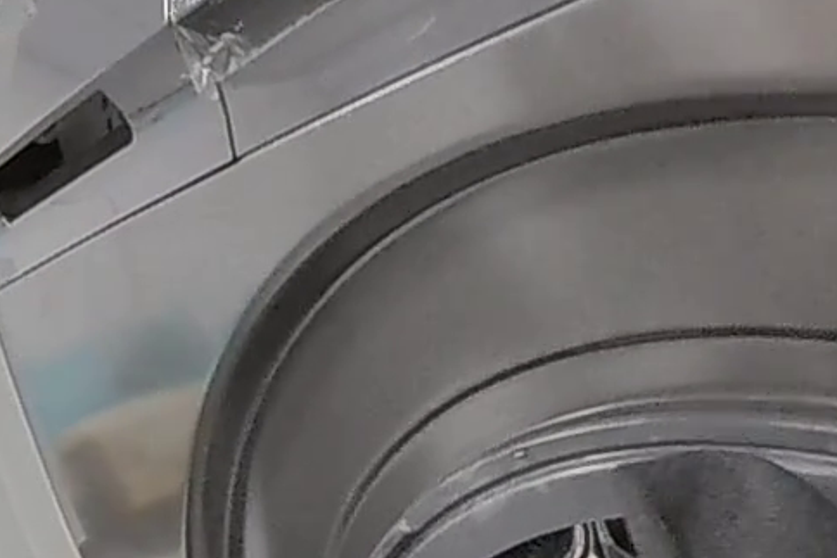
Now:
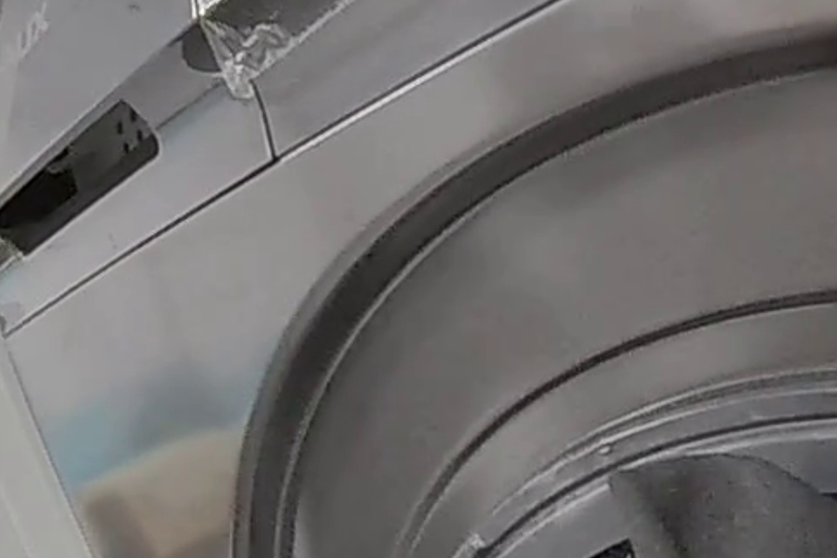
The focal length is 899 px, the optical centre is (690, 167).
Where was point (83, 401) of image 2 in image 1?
[63, 355]
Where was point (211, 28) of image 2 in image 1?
[182, 32]
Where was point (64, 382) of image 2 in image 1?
[43, 340]
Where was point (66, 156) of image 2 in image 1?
[51, 132]
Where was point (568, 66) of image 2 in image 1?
[499, 99]
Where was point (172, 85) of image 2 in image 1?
[145, 81]
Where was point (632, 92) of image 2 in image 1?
[555, 129]
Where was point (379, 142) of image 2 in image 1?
[329, 152]
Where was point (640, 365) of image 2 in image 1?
[557, 378]
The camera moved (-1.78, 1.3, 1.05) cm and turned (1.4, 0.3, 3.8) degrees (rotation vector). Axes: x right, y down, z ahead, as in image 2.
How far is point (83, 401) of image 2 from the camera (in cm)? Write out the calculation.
Same point in image 1: (63, 355)
Lens distortion: too large to triangulate
Depth by eye ≈ 28.3 cm
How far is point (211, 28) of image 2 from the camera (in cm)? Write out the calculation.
Same point in image 1: (182, 32)
Lens distortion: too large to triangulate
Depth by eye ≈ 20.7 cm
